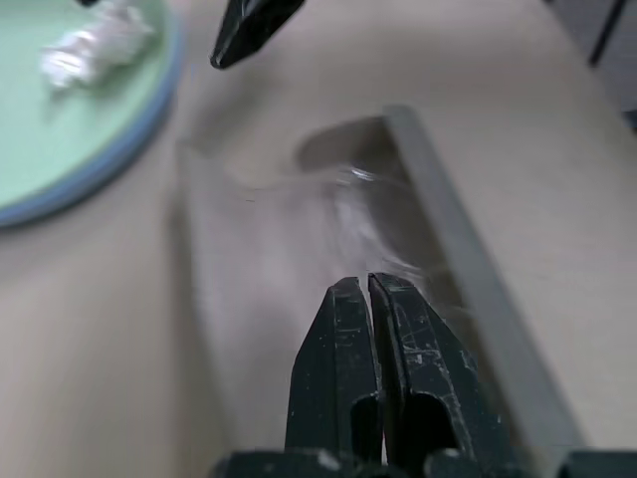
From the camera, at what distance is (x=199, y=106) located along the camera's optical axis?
0.674 feet

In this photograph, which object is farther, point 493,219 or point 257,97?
point 257,97

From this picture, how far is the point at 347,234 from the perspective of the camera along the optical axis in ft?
0.509

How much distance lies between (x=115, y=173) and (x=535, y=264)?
19.8 centimetres

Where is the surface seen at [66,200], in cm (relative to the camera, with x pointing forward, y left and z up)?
(19.7, 12.8, 2.1)

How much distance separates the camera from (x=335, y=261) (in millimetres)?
151

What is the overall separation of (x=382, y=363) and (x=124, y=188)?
0.543 ft

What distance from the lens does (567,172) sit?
166mm

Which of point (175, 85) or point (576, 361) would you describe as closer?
point (576, 361)

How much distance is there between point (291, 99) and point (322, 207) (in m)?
0.066

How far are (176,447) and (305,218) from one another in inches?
3.98

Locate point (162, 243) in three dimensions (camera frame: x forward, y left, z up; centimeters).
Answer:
(17.6, 7.0, -0.1)

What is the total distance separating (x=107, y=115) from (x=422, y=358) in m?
0.216

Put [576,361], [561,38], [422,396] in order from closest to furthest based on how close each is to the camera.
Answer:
[422,396] < [576,361] < [561,38]

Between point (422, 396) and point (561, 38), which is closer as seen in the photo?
point (422, 396)

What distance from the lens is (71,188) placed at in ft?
0.624

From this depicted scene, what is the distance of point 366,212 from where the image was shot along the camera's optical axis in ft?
0.546

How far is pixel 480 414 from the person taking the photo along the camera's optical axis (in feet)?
0.191

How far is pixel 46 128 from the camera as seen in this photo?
0.215 meters

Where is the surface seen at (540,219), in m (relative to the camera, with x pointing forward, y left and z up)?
(0.158, -0.090, 0.009)

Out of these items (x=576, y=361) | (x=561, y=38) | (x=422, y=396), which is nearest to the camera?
(x=422, y=396)

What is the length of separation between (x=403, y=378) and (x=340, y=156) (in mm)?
135

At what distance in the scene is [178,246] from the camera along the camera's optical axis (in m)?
0.176
